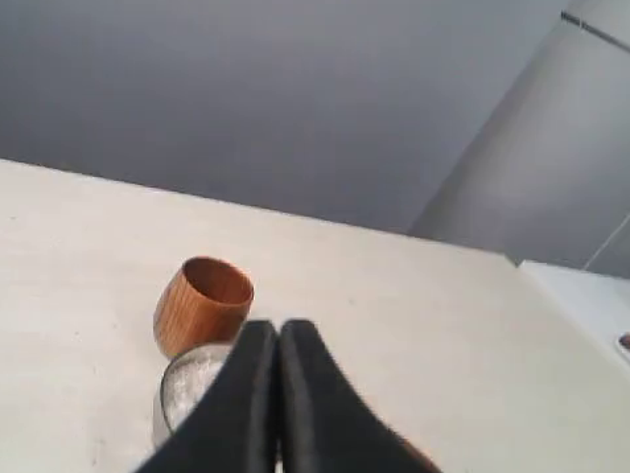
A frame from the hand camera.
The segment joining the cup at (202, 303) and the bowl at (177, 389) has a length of 8 centimetres.
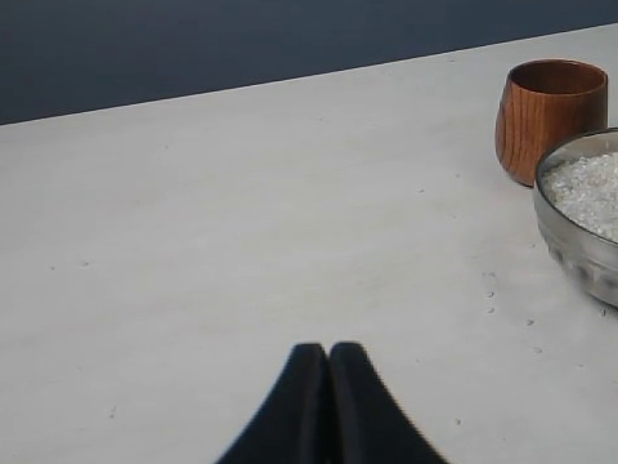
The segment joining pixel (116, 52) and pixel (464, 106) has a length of 45 centimetres.
